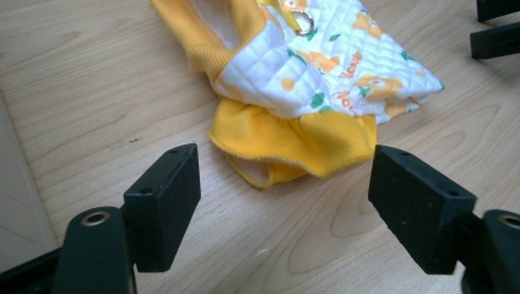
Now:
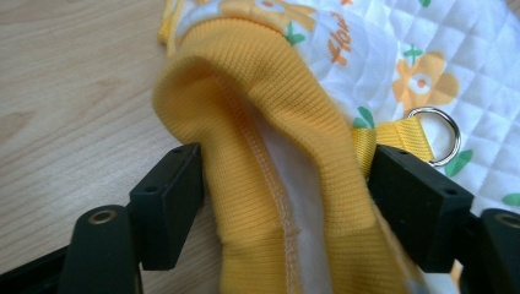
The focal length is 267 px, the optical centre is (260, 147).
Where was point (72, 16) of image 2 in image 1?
out of view
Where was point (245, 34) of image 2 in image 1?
out of view
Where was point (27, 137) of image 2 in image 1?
[79, 41]
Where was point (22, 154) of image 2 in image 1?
[77, 47]
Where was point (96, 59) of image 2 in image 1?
[115, 11]
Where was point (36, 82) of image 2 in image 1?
[82, 20]
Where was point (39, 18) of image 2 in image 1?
out of view
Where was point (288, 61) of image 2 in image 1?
out of view
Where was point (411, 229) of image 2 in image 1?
on the gripper
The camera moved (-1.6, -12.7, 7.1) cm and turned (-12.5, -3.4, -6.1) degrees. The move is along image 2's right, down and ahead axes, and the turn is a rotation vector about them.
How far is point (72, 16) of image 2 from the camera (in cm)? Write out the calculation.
Match in image 1: out of view, so can't triangulate
Estimated depth ≈ 12.6 cm
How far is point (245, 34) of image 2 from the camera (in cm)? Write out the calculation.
Match in image 1: out of view, so can't triangulate
Estimated depth ≈ 7.0 cm
